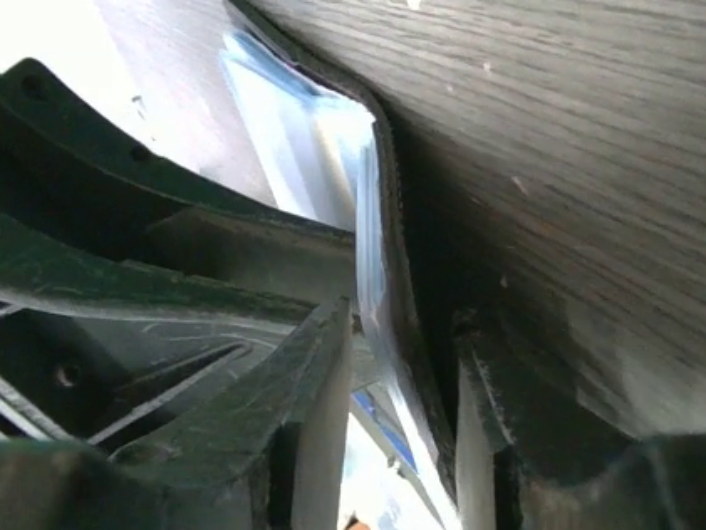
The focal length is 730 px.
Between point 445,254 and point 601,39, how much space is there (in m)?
0.09

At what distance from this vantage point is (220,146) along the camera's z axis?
0.40 metres

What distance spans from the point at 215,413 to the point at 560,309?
70mm

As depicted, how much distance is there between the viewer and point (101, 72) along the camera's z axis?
723 mm

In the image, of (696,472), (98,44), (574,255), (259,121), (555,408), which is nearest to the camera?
(696,472)

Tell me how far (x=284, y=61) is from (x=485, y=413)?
127 mm

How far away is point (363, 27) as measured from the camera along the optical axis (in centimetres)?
14.5

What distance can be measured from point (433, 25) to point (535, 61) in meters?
0.03

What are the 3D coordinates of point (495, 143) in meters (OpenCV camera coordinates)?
(0.024, -0.021, 0.121)

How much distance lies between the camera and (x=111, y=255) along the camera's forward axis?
20.2cm

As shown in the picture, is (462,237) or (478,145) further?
(462,237)

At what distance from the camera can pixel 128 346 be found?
7.22 inches

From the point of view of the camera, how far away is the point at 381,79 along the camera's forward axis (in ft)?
0.49

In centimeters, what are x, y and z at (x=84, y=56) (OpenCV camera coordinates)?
(-25.7, -20.2, 71.1)

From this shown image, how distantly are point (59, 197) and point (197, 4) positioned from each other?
0.11m

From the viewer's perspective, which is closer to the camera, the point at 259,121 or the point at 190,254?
the point at 190,254

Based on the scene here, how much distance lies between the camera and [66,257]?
6.67 inches

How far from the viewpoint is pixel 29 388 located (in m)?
0.18

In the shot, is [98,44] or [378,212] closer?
[378,212]

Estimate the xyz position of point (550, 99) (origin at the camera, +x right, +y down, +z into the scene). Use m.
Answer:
(0.028, -0.023, 0.100)

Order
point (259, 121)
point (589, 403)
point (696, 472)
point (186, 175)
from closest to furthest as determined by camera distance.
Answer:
point (696, 472), point (589, 403), point (186, 175), point (259, 121)

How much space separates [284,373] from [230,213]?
0.10 metres

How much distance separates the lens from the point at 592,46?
8.6 centimetres
